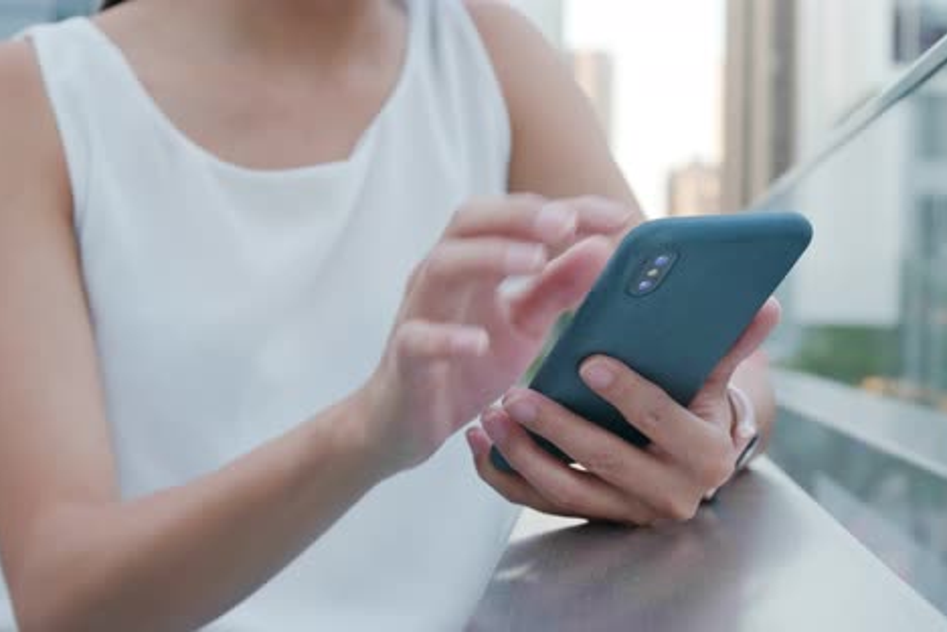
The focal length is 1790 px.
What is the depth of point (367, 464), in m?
0.612
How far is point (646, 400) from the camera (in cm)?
66.9
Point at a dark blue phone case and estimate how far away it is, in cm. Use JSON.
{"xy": [670, 310], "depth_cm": 65.4}
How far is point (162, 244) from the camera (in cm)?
81.7
